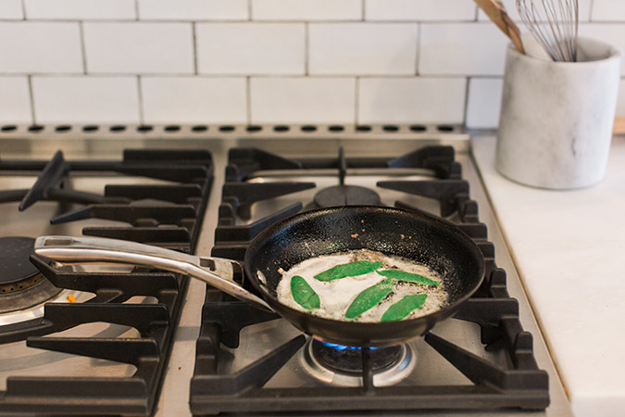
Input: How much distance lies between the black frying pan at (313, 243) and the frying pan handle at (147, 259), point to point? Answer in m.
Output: 0.19
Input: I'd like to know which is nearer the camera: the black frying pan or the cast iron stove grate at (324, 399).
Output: cast iron stove grate
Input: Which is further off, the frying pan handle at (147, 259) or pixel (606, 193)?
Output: pixel (606, 193)
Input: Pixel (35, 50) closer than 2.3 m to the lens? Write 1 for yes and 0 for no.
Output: 1
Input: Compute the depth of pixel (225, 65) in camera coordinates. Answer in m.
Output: 1.37
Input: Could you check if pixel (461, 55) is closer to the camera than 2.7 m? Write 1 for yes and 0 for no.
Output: 1
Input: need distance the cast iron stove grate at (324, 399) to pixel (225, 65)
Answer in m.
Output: 0.62
